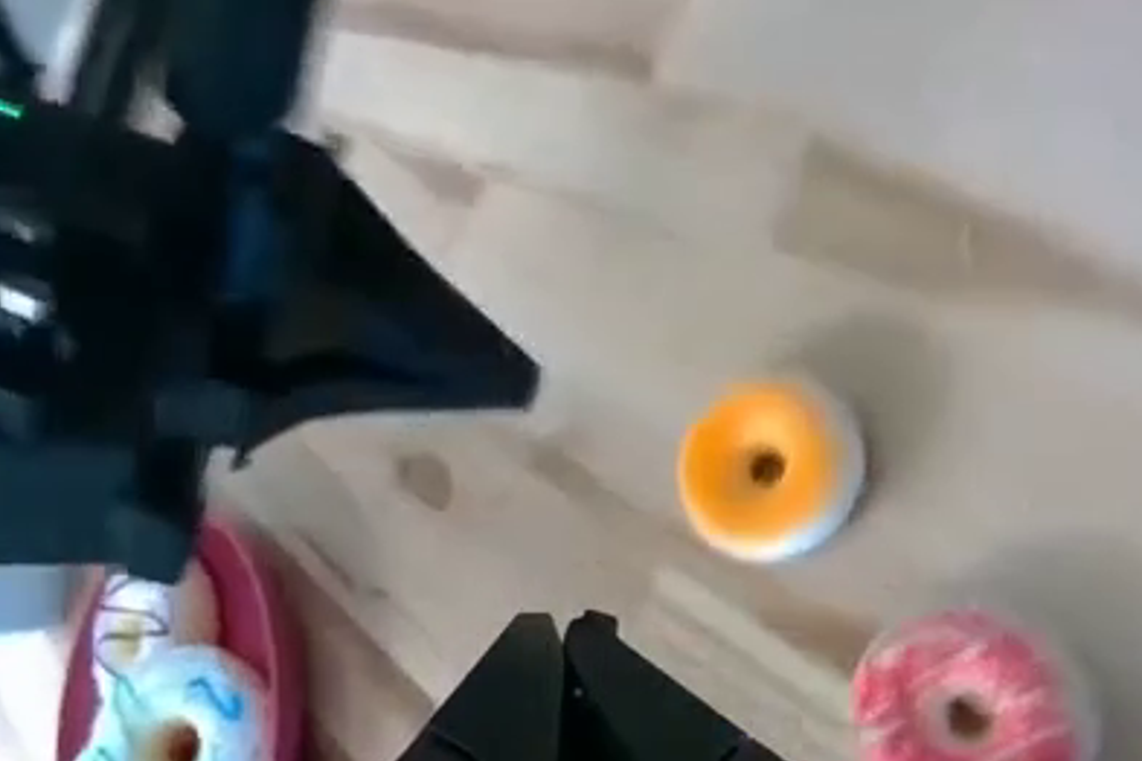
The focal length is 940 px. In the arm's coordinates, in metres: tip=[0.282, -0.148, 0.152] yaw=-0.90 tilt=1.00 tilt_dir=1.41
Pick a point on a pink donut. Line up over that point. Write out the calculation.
Pink donut: pixel (957, 710)
Going straight down, the gripper lands at: (995, 730)
Error right in the picture ≈ -0.007 m
Error up in the picture ≈ 0.004 m
Picture right, in the arm's axes = (cos(yaw), sin(yaw)) = (cos(-0.90), sin(-0.90)) = (0.622, -0.783)
Picture up, in the arm's axes = (-sin(yaw), cos(yaw)) = (0.783, 0.622)
Move = error right × picture right + error up × picture up = -0.007 × (0.622, -0.783) + 0.004 × (0.783, 0.622) = (-0.001, 0.008) m
New position = tip + move = (0.282, -0.148) + (-0.001, 0.008) = (0.281, -0.140) m
Length of the move = √((-0.001)² + 0.008²) = 0.008 m
Lined up before moving (within 0.02 m)? 0.008 < 0.02, so yes
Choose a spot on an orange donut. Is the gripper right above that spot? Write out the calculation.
Orange donut: pixel (768, 469)
Going straight down, the gripper lands at: (995, 730)
Error right in the picture ≈ -0.046 m
Error up in the picture ≈ 0.071 m
Picture right, in the arm's axes = (cos(yaw), sin(yaw)) = (cos(-0.90), sin(-0.90)) = (0.622, -0.783)
Picture up, in the arm's axes = (-sin(yaw), cos(yaw)) = (0.783, 0.622)
Move = error right × picture right + error up × picture up = -0.046 × (0.622, -0.783) + 0.071 × (0.783, 0.622) = (0.027, 0.080) m
New position = tip + move = (0.282, -0.148) + (0.027, 0.080) = (0.309, -0.068) m
Length of the move = √(0.027² + 0.080²) = 0.084 m
Lined up (within 0.02 m)? 0.084 ≥ 0.02, so no
